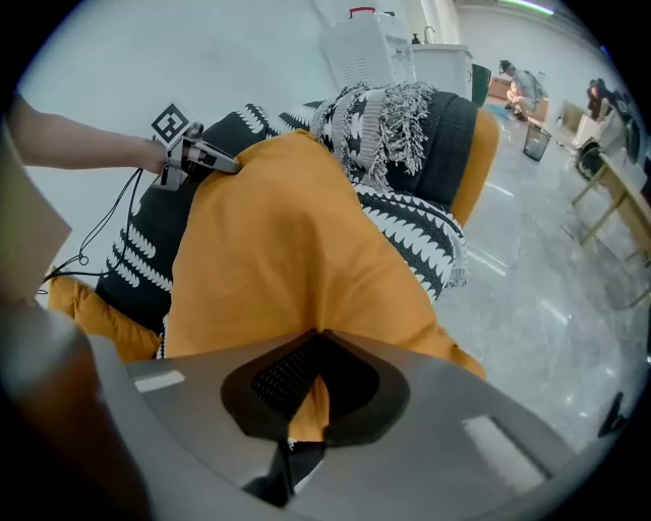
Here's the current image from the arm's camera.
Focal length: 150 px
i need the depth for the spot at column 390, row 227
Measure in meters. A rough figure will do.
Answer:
about 0.24 m
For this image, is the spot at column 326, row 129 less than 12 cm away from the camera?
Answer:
no
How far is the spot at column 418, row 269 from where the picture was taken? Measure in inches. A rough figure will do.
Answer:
about 8 in
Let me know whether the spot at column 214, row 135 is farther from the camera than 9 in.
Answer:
yes
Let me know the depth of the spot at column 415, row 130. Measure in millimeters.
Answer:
about 150 mm
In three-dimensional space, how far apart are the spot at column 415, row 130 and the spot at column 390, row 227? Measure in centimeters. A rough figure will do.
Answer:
about 15 cm
